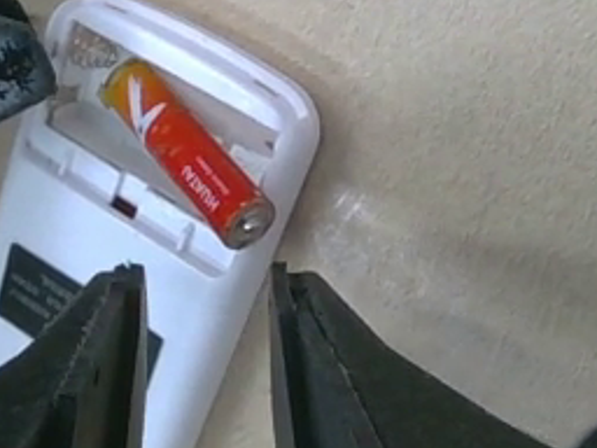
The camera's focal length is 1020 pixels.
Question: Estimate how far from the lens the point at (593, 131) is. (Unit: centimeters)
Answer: 16.0 cm

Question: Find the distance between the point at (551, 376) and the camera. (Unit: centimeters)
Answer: 17.4 cm

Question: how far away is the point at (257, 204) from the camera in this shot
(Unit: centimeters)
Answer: 16.0 cm

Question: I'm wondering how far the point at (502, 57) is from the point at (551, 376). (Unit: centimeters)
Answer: 5.3 cm

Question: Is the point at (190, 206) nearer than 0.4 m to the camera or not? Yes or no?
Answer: yes

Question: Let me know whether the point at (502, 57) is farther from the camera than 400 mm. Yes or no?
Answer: no

